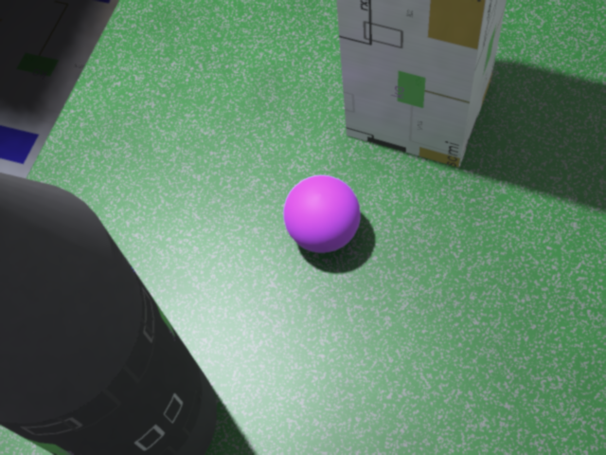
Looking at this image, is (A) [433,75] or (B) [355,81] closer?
(A) [433,75]

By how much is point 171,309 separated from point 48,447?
14.6cm

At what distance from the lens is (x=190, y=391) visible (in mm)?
371

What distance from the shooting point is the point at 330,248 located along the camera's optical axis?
44.5 centimetres

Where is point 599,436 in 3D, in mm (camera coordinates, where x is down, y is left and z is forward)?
(104, -148, 408)

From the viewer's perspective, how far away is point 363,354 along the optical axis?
1.435 feet

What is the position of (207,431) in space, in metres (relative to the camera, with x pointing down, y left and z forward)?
(0.103, 0.048, 0.413)

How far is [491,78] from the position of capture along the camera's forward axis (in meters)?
0.510

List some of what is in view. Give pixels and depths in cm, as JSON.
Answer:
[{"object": "ball", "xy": [321, 213], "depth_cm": 43.2}]

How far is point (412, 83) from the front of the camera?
1.407ft

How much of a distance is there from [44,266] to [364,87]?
0.828 ft

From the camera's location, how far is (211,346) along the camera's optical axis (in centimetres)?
44.7

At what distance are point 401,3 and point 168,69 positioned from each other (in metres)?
0.207

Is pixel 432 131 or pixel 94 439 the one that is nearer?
pixel 94 439

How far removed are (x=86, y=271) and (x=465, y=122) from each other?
9.96 inches

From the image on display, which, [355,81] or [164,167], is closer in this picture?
[355,81]

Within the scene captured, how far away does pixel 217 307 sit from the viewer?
1.499ft

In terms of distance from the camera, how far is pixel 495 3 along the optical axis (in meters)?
0.397
